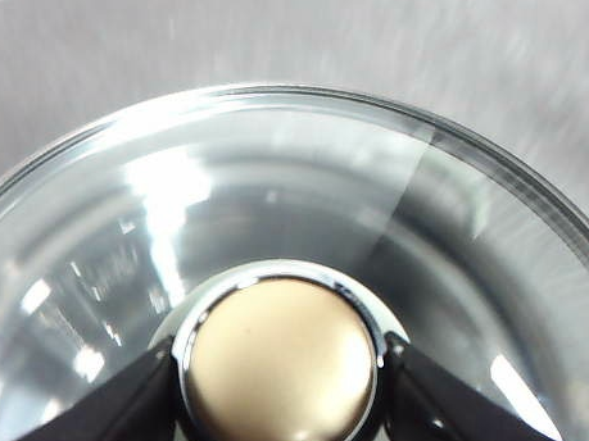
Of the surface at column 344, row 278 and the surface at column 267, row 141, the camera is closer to the surface at column 344, row 278.
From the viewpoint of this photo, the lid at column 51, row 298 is 9 inches away.
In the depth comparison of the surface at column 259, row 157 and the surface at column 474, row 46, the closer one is the surface at column 259, row 157.
